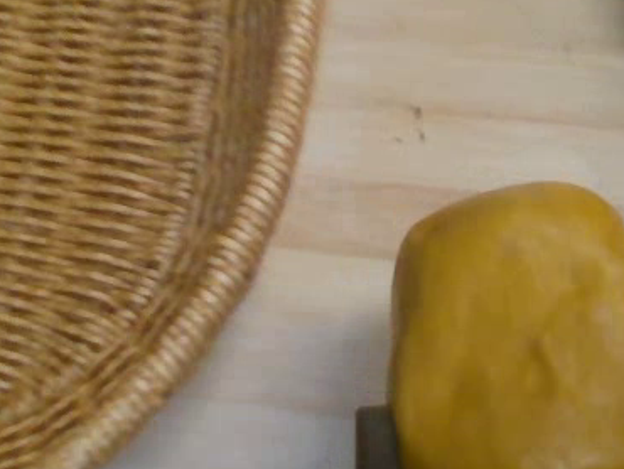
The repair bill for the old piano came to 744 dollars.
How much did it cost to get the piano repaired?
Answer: The piano repair cost 744 dollars.
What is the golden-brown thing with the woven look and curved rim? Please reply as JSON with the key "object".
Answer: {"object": "wicker basket"}
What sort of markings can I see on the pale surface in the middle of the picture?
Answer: It has faint wood grain and a few small dark marks.
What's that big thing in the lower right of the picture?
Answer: A rounded, lumpy yellow object
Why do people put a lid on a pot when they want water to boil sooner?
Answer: The lid keeps heat and steam in, so the water warms up faster.
How much distance separates the camera from the wicker basket near (24, 167)?
Answer: Roughly 12.7 inches
